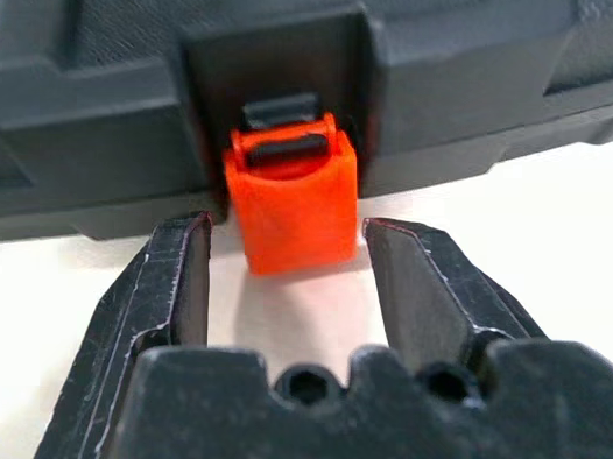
[request] Checking: how far is the orange latch seen at (290,174) from my camera right now? No need to be exact. Use a full sentence.
[reply] Relative to the camera, the orange latch seen at (290,174) sits at a depth of 0.10 meters.
